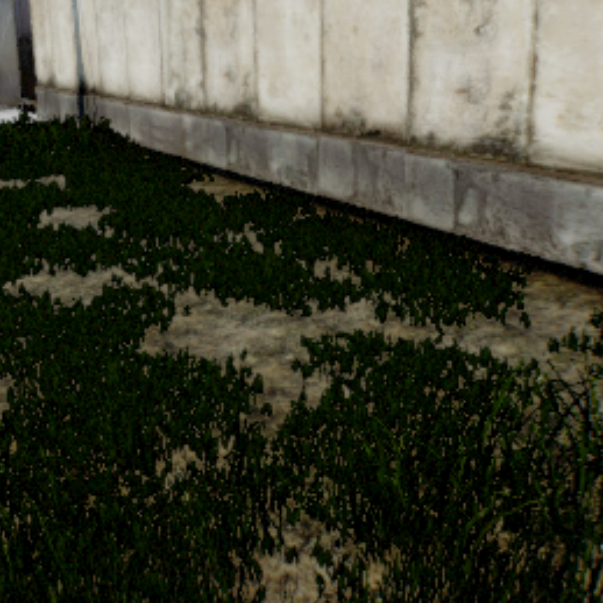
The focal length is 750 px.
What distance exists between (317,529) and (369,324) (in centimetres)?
216

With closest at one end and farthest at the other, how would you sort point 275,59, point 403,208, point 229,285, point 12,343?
point 12,343, point 229,285, point 403,208, point 275,59

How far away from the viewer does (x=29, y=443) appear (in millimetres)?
3262

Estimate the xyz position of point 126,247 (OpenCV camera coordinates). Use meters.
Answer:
(-1.60, -0.49, 6.66)

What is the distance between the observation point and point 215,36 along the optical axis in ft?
29.5

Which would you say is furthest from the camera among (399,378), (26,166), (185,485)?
(26,166)

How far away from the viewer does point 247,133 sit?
8.86m

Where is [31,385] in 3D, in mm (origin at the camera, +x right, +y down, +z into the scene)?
(-1541, 477, 4167)

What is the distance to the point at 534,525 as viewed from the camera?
3.37 m

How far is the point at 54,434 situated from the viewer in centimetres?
371

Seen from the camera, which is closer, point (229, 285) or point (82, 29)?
point (229, 285)

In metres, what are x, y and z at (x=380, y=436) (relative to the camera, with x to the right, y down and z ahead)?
(0.36, 0.63, 3.86)

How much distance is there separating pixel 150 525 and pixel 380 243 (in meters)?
4.09

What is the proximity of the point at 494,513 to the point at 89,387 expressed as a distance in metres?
2.09

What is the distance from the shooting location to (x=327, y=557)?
119 inches

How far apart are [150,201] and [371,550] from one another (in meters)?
5.77

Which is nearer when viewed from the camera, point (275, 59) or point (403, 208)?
point (403, 208)

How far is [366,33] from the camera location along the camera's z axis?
22.8ft

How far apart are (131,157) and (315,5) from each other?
4.51 m

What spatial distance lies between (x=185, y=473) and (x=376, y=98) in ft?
15.4

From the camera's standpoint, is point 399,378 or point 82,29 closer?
point 399,378

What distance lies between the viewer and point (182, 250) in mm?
6788

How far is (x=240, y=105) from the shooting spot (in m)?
8.91
